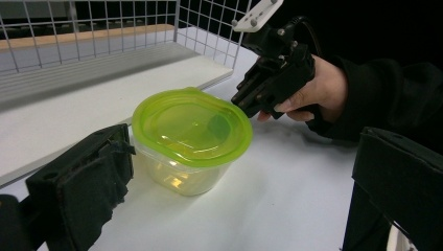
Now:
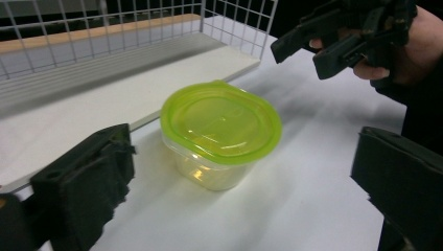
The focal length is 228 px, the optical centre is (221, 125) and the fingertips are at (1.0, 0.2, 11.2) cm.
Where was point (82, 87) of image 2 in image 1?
[47, 93]
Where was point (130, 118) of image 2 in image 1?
[99, 125]
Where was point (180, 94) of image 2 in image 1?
[153, 100]
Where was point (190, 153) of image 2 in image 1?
[163, 157]
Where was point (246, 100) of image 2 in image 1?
[218, 107]
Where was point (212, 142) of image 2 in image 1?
[185, 147]
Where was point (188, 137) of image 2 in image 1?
[161, 142]
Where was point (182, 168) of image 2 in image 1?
[154, 174]
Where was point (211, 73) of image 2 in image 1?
[184, 81]
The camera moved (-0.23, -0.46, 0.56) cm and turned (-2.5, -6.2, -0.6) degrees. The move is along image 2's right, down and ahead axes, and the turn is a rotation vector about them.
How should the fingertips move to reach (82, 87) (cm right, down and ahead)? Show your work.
Match in image 1: (47, 93)
Lens distortion: small
Corrected for the turn = (47, 93) rotated by (2.5, 6.2, 0.6) degrees = (83, 84)
Parallax in y = 84 - 87 = -3 px, too small to triangulate
Estimated depth ≈ 27.7 cm
Right of the camera ≈ -17.2 cm
Down from the camera ≈ -4.7 cm
Offset = (right, down, depth) - fingertips = (-17.2, -4.7, 27.7) - (1.0, 0.2, 11.2) = (-18.2, -4.9, 16.5) cm
Between the fingers? no
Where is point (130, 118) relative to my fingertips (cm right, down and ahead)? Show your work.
Match in image 1: (99, 125)
Lens distortion: small
Corrected for the turn = (99, 125) rotated by (2.5, 6.2, 0.6) degrees = (129, 114)
Parallax in y = 114 - 118 = -4 px, too small to triangulate
Estimated depth ≈ 25.0 cm
Right of the camera = (x - centre x) · depth / focal length = (130 - 221) · 25.0 / 228 = -10.0 cm
Down from the camera = (y - centre y) · depth / focal length = (118 - 125) · 25.0 / 228 = -0.8 cm
Offset = (right, down, depth) - fingertips = (-10.0, -0.8, 25.0) - (1.0, 0.2, 11.2) = (-11.0, -1.0, 13.8) cm
Between the fingers? no
